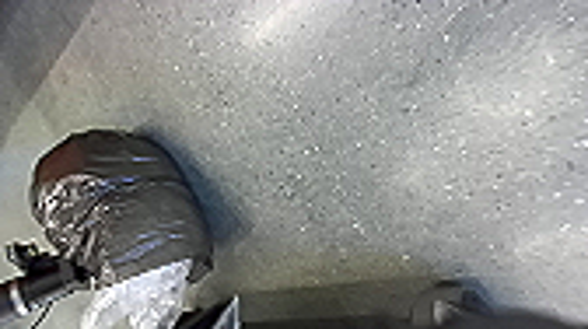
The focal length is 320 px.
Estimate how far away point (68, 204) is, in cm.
47.7
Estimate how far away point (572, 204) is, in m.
0.312
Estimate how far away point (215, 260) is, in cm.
63.6
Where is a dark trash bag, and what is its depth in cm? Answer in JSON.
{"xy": [117, 211], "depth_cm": 48.2}
